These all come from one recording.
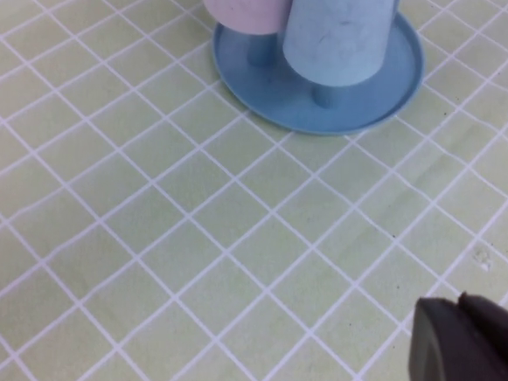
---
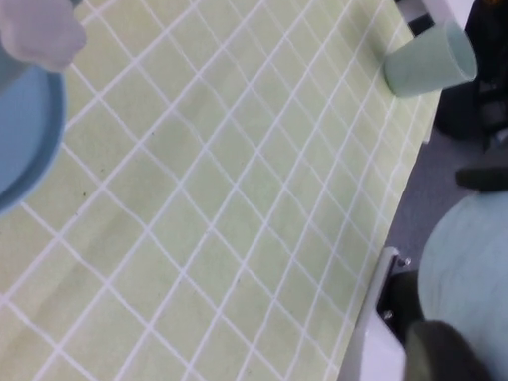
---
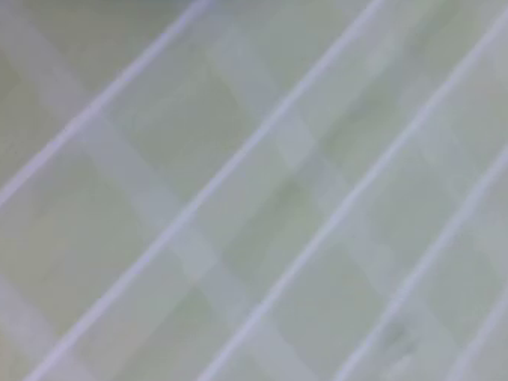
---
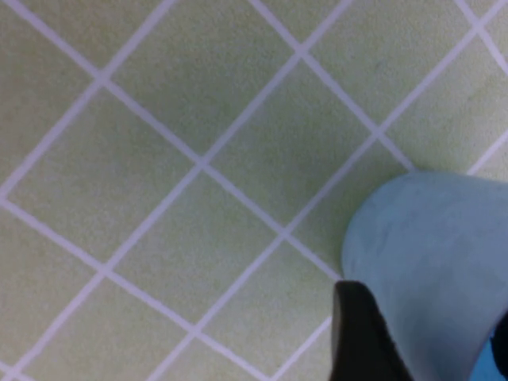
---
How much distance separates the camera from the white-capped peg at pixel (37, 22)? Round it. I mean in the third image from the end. 8 inches
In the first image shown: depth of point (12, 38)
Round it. 19 inches
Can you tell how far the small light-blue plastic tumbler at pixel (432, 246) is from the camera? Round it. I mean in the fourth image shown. 5 inches
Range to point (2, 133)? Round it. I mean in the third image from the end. 13 inches
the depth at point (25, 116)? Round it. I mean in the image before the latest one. 10 inches
